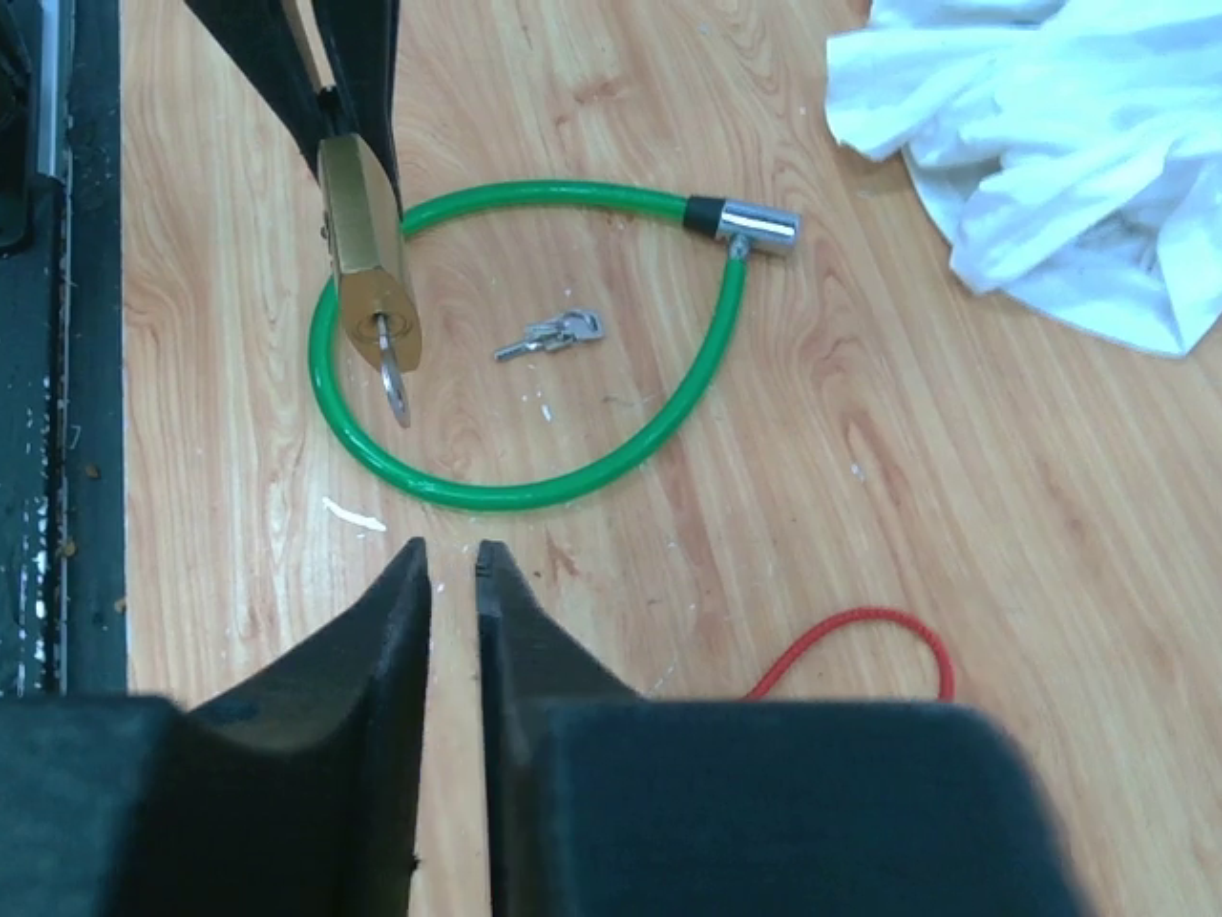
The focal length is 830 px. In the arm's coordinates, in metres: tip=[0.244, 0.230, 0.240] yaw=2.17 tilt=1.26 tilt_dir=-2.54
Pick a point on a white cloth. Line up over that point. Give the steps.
White cloth: at (1091, 119)
Spot straight below the gripper: (482, 699)
Error right in the image ≈ 0.274 m
Error up in the image ≈ 0.244 m
Image right, in the arm's axes = (cos(yaw), sin(yaw)) = (cos(2.17), sin(2.17)) = (-0.564, 0.826)
Image up, in the arm's axes = (-sin(yaw), cos(yaw)) = (-0.826, -0.564)
Move = error right × image right + error up × image up = 0.274 × (-0.564, 0.826) + 0.244 × (-0.826, -0.564) = (-0.356, 0.089) m
Target = tip + move = (0.244, 0.230) + (-0.356, 0.089) = (-0.112, 0.319) m
Distance to move = √((-0.356)² + 0.089²) = 0.367 m
Already lined up (within 0.02 m)? 0.367 ≥ 0.02, so no
